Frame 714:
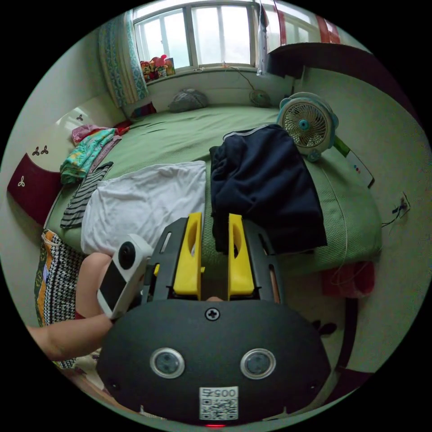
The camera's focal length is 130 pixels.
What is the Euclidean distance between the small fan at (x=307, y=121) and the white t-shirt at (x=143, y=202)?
755 mm

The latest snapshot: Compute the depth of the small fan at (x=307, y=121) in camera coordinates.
362 mm

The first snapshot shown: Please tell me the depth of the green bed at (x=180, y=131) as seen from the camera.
704 mm

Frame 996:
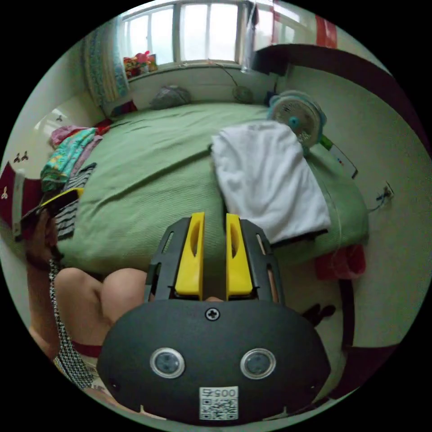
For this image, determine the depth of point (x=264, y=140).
290 mm

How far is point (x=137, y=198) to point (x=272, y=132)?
483 mm

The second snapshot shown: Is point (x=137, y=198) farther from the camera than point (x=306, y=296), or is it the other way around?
point (x=306, y=296)

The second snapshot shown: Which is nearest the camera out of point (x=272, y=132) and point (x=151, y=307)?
point (x=151, y=307)

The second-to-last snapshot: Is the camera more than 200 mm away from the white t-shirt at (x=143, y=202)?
yes

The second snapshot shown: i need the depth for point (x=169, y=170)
424 mm

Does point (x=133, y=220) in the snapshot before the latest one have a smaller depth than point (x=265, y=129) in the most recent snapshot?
no

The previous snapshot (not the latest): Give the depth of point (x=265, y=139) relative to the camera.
288 mm

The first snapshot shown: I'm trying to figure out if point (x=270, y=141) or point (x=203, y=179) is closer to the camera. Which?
point (x=270, y=141)

